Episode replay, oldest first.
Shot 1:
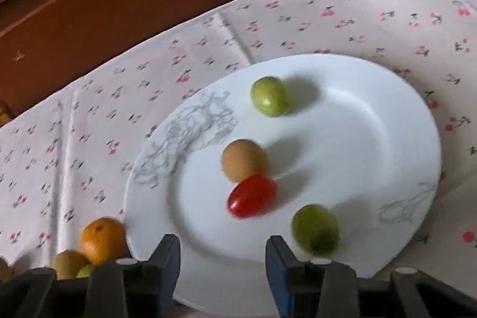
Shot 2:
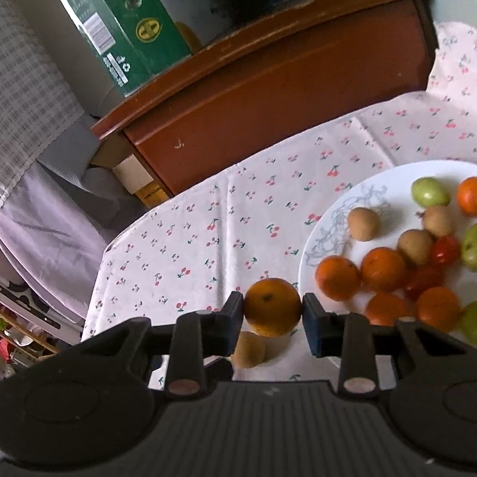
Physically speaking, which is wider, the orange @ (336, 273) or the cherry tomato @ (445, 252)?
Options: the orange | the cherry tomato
the orange
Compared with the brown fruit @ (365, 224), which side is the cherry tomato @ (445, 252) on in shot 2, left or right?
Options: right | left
right
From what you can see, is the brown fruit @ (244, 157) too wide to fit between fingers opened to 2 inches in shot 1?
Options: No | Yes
No
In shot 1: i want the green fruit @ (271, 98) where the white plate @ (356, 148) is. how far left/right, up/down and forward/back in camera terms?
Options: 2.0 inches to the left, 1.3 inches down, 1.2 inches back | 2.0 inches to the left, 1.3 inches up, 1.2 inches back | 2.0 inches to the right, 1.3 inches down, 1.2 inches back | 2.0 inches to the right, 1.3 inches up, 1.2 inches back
2.0 inches to the right, 1.3 inches down, 1.2 inches back
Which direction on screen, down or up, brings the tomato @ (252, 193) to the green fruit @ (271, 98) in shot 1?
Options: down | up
up
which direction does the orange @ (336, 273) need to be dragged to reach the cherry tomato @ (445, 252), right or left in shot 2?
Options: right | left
right
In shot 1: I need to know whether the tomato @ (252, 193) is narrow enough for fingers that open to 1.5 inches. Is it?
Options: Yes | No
Yes
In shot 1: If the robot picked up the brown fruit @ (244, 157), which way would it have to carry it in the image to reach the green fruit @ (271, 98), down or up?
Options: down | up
up
